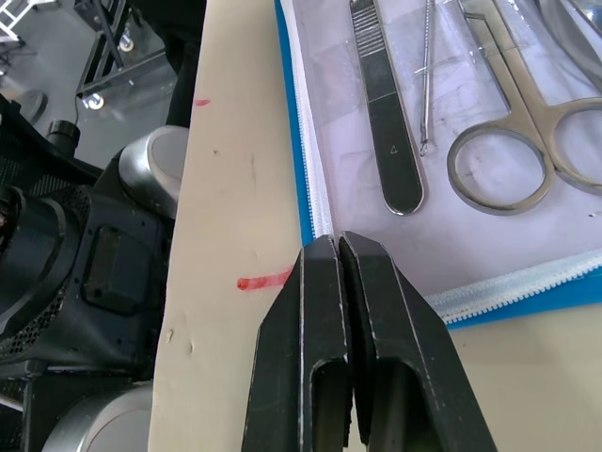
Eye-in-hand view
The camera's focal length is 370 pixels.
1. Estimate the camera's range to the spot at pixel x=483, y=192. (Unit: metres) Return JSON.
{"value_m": 0.097}
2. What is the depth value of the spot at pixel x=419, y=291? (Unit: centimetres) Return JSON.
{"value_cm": 9.1}
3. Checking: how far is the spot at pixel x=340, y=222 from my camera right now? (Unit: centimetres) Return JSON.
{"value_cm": 10.8}
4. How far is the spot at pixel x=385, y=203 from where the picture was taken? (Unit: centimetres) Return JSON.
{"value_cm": 10.5}
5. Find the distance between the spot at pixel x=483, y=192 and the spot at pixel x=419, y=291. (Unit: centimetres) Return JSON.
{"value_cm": 3.1}
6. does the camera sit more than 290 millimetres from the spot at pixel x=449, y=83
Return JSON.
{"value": false}
